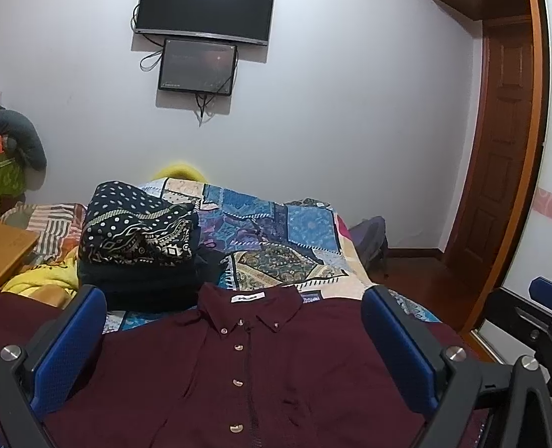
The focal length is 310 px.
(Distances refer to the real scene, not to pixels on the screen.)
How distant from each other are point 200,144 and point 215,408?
1.540 meters

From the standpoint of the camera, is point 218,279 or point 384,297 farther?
point 218,279

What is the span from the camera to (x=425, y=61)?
176.1 centimetres

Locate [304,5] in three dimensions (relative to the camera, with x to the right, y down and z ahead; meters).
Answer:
(0.210, -1.263, 1.454)

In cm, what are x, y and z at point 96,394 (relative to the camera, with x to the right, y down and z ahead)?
(-21.2, 22.1, 29.0)

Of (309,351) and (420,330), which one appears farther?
(309,351)

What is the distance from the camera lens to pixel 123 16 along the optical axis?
124.3 centimetres

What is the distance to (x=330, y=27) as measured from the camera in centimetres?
153.8

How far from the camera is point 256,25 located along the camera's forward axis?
4.553 feet

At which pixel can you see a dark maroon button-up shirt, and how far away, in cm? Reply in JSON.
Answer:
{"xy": [232, 393], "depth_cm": 32.6}

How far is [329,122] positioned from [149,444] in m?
1.801

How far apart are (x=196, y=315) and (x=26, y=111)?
1.733 meters

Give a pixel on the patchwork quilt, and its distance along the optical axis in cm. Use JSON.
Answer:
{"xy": [282, 229], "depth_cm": 99.5}

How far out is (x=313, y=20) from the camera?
1.501 meters

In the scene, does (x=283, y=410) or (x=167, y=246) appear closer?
(x=283, y=410)

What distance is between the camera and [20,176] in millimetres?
1305

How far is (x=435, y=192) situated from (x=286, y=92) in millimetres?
1410

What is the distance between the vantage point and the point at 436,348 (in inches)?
3.09

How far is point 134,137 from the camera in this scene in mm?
1528
